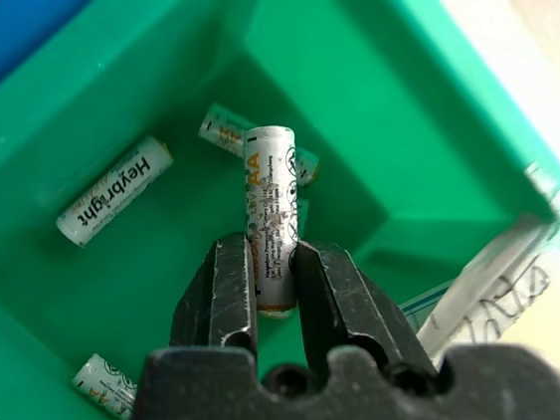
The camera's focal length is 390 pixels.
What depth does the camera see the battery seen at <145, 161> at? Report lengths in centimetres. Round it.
roughly 16 centimetres
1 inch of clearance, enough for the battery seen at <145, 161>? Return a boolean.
true
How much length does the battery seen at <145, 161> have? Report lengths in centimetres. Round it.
roughly 5 centimetres
